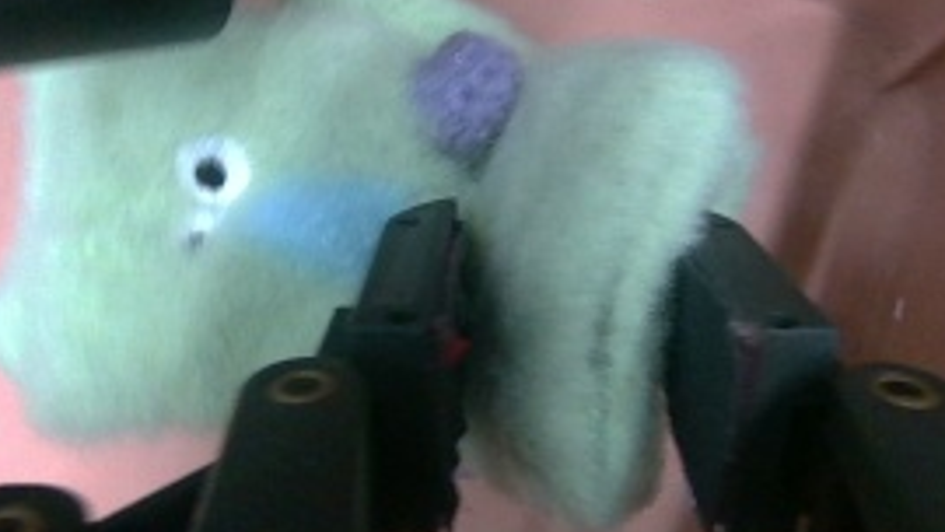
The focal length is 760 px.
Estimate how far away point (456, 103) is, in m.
0.101
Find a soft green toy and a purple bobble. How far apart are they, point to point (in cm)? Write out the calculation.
Soft green toy: at (232, 152), depth ≈ 9.9 cm
Purple bobble: at (467, 75), depth ≈ 10.2 cm
Gap across the image ≈ 3.2 cm
Depth gap = 10.2 − 9.9 = 0.3 cm
Total distance = √(gap across the image² + depth gap²) = √(3.2² + 0.3²) = 3.2 cm
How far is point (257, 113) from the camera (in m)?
0.098
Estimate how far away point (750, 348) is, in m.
0.070
